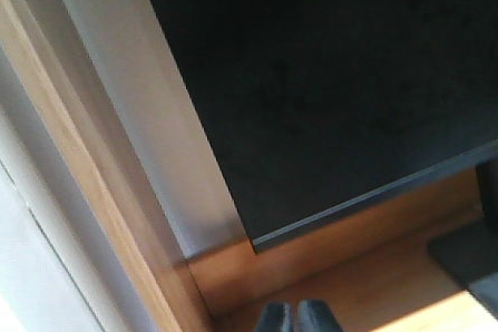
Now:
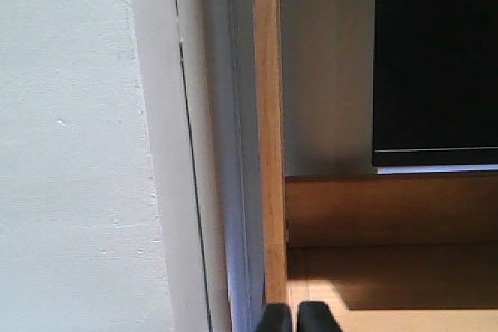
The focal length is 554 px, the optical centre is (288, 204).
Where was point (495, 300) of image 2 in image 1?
[408, 305]
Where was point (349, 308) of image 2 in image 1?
out of view
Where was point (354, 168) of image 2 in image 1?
hidden
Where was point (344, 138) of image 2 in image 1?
[227, 200]
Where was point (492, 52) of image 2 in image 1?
[321, 125]
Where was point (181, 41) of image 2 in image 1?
[29, 210]
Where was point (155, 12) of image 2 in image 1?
out of view
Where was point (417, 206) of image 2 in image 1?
[315, 238]
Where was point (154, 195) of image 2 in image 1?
out of view
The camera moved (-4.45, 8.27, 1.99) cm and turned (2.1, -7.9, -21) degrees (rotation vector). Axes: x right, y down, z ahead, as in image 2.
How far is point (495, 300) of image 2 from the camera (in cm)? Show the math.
Same point in image 1: (408, 305)
Lens distortion: small
Corrected for the turn = (408, 305) rotated by (-2.1, 7.9, 21) degrees = (440, 382)
Parallax in y = 382 - 300 = 82 px
Pixels from centre = 382 - 204 = 178 px
Depth = (focal length × move down - pixels from centre × move ahead) / parallax = (554 × 8.27 - 178 × 1.99) / 82 = (4581.58 - 354.22) / 82 = 4227.36 / 82 = 51.6 cm
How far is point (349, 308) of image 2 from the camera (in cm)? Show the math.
Same point in image 1: out of view, so can't triangulate
Estimated depth ≈ 51.0 cm
